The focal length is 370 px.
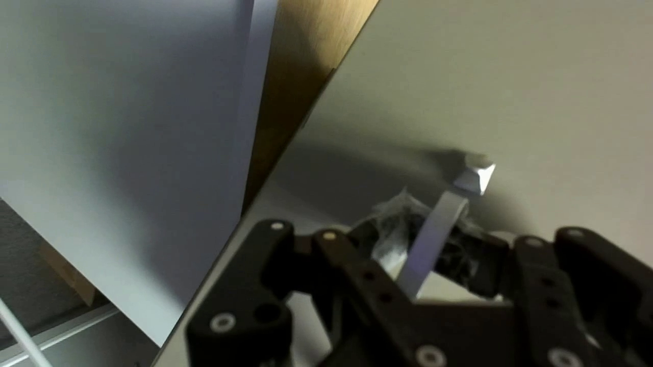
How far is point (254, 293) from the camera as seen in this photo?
9.4cm

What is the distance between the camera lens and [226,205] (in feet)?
1.363

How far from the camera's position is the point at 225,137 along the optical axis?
376 mm

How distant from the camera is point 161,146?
41.0cm

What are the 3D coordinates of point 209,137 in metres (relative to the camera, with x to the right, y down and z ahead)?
(-0.122, -0.049, 0.382)

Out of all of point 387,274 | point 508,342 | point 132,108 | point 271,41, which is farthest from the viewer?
point 132,108

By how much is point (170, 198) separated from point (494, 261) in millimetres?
411

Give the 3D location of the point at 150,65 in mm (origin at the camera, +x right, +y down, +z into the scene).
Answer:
(-179, -120, 375)

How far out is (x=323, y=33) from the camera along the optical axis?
382 millimetres

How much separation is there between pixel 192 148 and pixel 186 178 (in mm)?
41

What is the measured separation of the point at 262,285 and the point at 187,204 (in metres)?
0.367

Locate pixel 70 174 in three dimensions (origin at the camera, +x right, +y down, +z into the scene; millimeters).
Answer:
(-342, -14, 495)

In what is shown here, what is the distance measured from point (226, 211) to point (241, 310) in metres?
0.345

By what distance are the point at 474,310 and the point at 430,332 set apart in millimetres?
24

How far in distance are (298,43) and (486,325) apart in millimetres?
325

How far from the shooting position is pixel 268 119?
370mm

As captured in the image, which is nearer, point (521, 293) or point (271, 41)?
point (521, 293)

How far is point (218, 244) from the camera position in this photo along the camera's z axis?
1.483 ft

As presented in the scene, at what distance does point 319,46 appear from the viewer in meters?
0.387

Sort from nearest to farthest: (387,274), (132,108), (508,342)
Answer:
(508,342), (387,274), (132,108)

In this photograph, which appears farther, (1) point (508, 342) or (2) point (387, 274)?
(2) point (387, 274)

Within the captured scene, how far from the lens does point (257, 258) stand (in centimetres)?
10.8

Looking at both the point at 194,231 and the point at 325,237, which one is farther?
the point at 194,231
